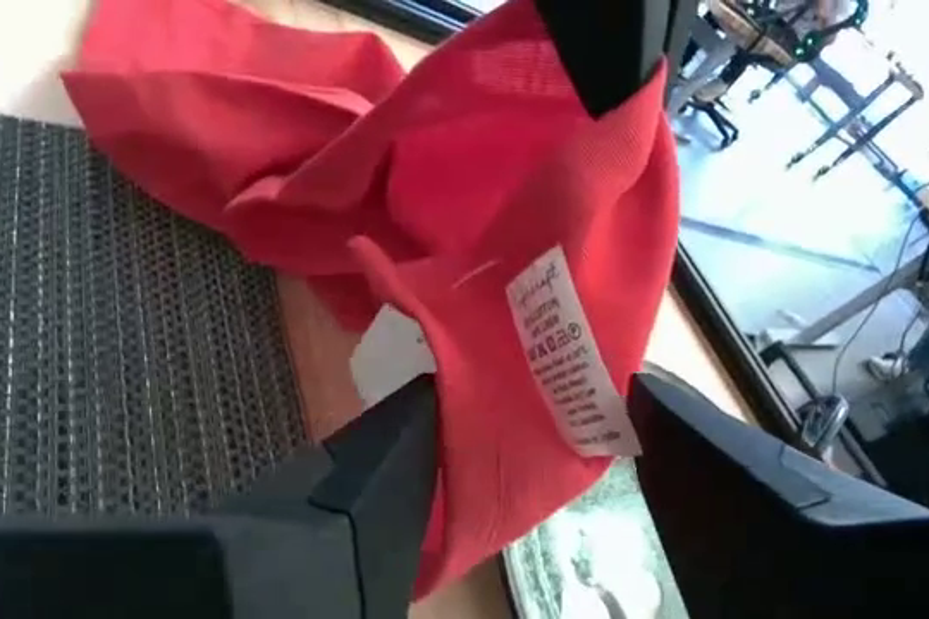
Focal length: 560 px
Question: How close are the fingertips to the tag seen at (570, 351), distance-wise?
Answer: 1.4 cm.

